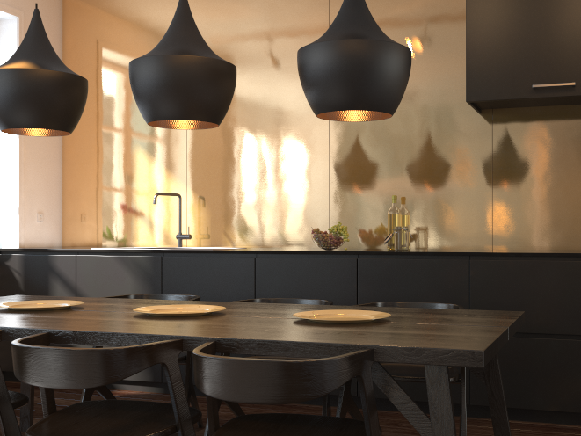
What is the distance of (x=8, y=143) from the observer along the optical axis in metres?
5.58

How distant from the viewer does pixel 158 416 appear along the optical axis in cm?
251

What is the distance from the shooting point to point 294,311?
3091mm

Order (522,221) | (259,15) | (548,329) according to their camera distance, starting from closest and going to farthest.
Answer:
(548,329), (522,221), (259,15)

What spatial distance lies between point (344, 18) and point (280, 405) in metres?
2.49

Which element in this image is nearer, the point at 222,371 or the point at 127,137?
the point at 222,371

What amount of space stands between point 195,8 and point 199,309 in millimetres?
3050

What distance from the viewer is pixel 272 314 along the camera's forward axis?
2997 mm

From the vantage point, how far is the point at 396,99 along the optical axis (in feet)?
8.90

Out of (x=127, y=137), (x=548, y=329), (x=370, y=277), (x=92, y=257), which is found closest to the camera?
(x=548, y=329)

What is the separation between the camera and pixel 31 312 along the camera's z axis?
10.2 ft

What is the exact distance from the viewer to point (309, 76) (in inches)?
106

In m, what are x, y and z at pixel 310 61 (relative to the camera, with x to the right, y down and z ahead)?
(0.07, -0.54, 2.67)

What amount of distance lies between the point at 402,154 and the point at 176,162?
166cm

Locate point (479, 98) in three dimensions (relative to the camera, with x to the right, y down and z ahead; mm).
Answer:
(1060, -668, 4314)

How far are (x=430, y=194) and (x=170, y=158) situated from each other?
191 cm

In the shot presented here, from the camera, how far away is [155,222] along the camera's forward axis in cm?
566

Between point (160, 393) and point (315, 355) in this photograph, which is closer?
point (315, 355)

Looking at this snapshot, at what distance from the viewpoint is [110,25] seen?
5835 millimetres

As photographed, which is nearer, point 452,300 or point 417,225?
point 452,300

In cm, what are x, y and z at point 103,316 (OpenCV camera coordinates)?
(-70, 37, 297)

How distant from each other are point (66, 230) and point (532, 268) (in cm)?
355

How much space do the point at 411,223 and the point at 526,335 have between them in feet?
3.92
